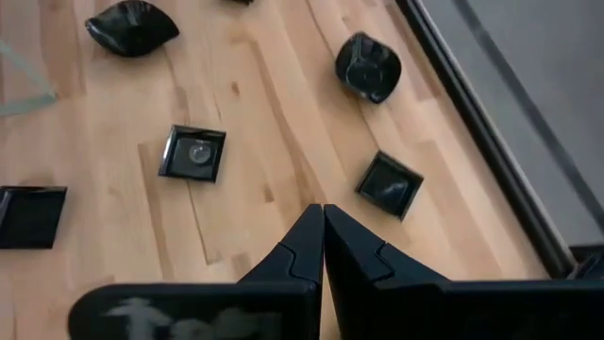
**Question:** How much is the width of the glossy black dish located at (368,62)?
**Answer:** I'd say 8.4 centimeters.

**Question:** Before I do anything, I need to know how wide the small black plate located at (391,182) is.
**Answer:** 6.2 centimeters

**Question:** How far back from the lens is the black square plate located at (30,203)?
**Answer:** It's roughly 30.6 centimeters from the lens.

